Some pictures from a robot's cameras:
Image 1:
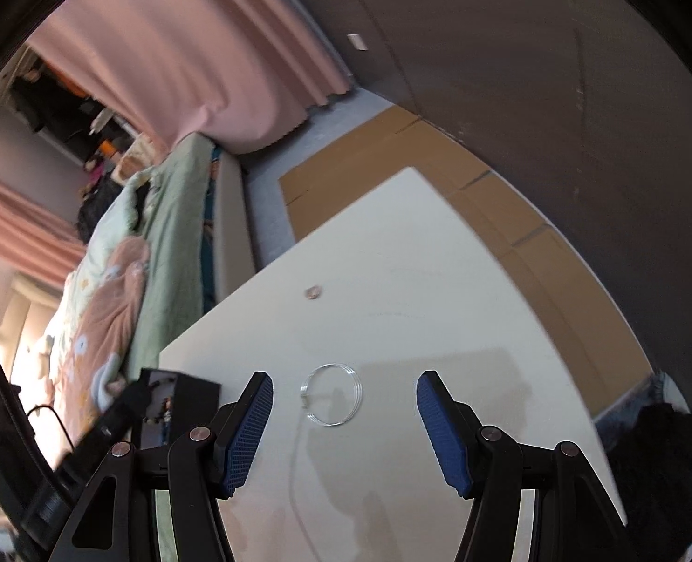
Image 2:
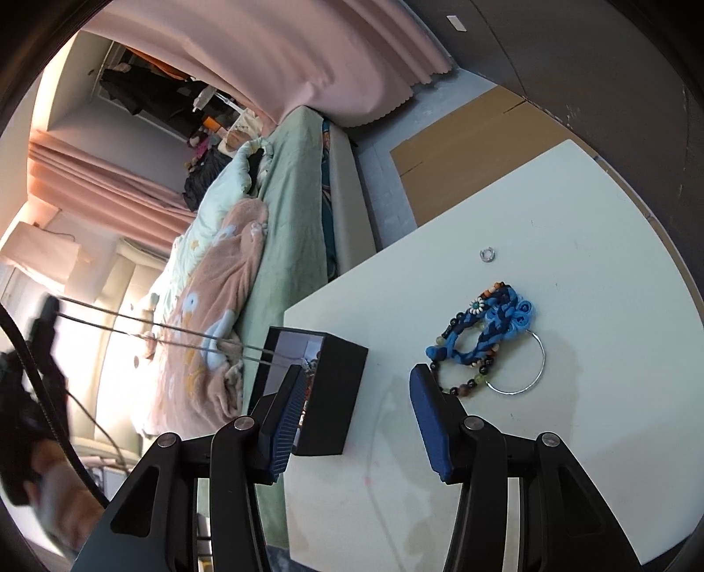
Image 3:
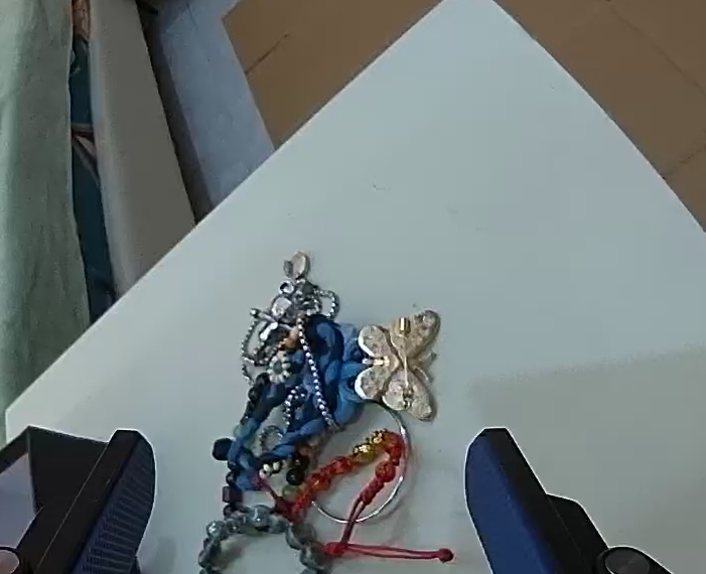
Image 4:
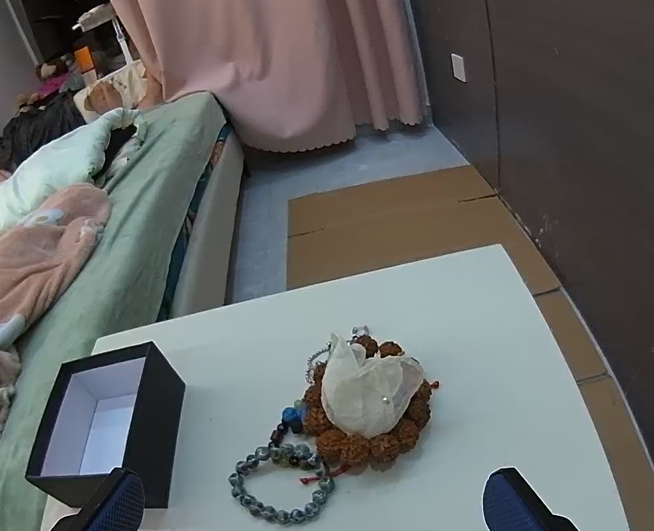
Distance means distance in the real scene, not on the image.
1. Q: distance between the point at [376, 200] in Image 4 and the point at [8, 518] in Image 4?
49.3 inches.
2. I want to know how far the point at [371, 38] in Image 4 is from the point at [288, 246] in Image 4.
35.1 inches.
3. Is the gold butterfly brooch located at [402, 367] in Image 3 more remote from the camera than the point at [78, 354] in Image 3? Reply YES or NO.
NO.
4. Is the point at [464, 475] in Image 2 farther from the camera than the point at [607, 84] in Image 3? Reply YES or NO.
NO.
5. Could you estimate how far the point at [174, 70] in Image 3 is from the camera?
51.7 inches.
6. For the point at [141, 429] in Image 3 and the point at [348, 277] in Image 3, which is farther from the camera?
The point at [141, 429] in Image 3.
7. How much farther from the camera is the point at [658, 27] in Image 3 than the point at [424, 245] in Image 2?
15.7 inches.
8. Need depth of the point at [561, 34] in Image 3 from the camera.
29.4 inches.
